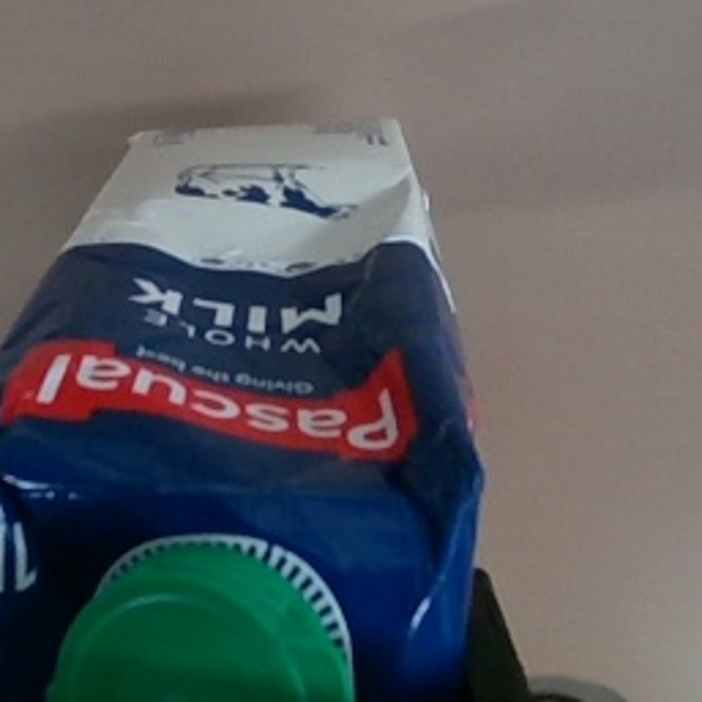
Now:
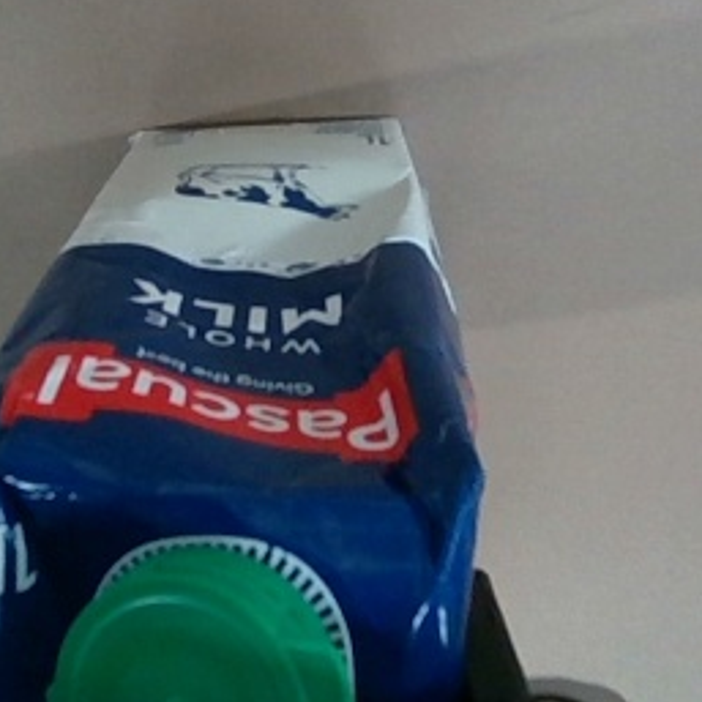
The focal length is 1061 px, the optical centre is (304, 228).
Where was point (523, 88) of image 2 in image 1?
out of view
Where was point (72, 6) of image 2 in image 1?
out of view
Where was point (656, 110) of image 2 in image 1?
out of view
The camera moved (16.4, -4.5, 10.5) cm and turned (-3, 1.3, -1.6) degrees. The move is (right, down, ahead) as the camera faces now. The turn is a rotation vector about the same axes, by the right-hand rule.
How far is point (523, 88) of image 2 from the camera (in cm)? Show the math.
Same point in image 1: out of view, so can't triangulate
Depth ≈ 29.4 cm
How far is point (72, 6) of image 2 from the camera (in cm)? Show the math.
Same point in image 1: out of view, so can't triangulate
Depth ≈ 28.6 cm
